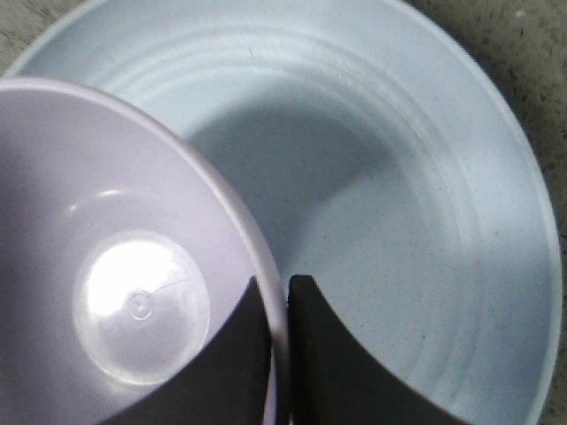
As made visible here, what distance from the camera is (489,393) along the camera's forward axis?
5.27 inches

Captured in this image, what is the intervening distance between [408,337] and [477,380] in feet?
0.076

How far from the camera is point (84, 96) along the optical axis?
4.08 inches

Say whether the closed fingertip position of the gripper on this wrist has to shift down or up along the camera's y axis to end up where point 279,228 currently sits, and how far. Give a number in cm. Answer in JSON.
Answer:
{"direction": "up", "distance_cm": 1.8}

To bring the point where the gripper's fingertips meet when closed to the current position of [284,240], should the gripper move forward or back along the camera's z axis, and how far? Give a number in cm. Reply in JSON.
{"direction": "forward", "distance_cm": 3.6}

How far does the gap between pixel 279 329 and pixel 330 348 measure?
0.016 m

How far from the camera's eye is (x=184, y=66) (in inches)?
6.30

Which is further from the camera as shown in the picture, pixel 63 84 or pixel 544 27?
pixel 544 27

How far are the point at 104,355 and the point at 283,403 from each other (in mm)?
93

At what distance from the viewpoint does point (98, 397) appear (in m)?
0.152

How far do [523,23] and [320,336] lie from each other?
0.423ft

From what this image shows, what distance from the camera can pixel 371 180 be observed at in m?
0.154

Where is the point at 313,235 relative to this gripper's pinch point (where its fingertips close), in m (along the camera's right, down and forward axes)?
(0.010, -0.016, 0.035)

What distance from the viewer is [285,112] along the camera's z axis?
0.525ft

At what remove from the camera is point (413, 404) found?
6.3cm

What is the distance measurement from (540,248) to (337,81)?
0.081m

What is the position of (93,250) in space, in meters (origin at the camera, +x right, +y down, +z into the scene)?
(-0.068, 0.019, 0.156)

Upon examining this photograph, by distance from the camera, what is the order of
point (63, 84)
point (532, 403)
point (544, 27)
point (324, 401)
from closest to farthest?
1. point (324, 401)
2. point (63, 84)
3. point (532, 403)
4. point (544, 27)

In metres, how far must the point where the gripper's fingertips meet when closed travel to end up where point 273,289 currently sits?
0.022

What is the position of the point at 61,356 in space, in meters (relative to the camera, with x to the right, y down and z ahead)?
(-0.078, 0.056, 0.154)

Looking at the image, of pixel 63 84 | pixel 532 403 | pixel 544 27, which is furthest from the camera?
pixel 544 27

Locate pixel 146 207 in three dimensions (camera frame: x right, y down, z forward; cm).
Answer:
(-4.7, 0.4, 14.8)

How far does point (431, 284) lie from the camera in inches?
5.80

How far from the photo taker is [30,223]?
148 mm

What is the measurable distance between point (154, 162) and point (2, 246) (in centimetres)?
6.4

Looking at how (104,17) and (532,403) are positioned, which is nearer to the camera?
(532,403)
